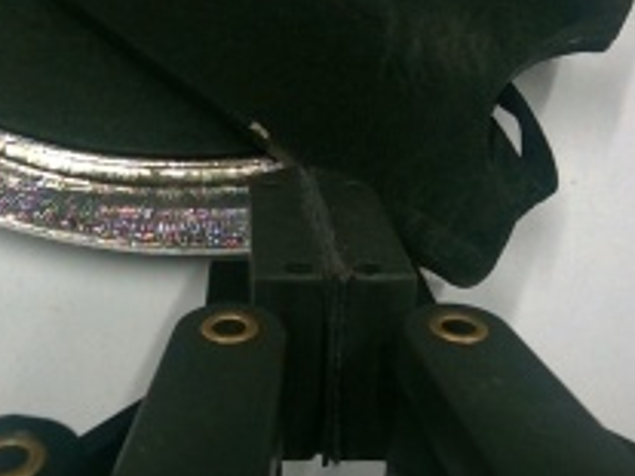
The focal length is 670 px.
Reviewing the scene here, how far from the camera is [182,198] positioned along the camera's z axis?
0.335 ft

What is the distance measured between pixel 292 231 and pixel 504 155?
38 mm

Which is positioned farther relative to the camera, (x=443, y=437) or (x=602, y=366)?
(x=602, y=366)

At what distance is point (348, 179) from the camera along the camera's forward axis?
9.9 centimetres

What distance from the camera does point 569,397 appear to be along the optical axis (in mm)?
63

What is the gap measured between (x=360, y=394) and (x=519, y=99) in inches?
2.31

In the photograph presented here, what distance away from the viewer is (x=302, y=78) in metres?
0.108

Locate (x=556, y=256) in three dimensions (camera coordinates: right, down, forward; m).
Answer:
(0.042, 0.003, 0.121)

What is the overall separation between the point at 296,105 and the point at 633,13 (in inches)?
3.64

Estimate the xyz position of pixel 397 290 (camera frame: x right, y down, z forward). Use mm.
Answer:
(9, 6, 76)

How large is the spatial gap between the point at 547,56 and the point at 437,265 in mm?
43

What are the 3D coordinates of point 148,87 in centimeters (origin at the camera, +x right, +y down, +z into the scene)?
(-2.8, -2.5, 11.0)

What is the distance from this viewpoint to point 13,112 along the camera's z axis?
0.345 ft

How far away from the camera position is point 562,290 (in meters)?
0.118

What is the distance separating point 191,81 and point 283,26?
0.062 ft

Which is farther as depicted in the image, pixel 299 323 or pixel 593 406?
pixel 593 406

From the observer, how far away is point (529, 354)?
7.0cm

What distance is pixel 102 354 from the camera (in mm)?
104

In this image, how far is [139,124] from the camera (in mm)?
106

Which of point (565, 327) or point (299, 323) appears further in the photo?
point (565, 327)

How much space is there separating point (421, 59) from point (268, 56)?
25 mm
